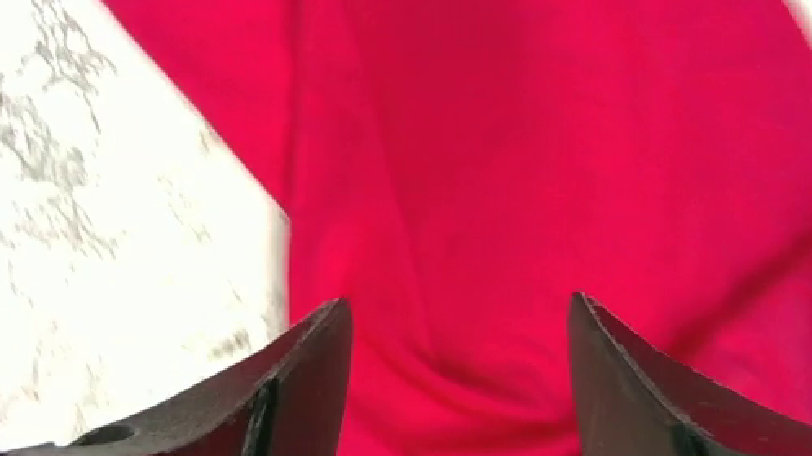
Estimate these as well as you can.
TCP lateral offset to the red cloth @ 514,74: 3.0 cm right
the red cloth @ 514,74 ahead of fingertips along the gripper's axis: 21.5 cm
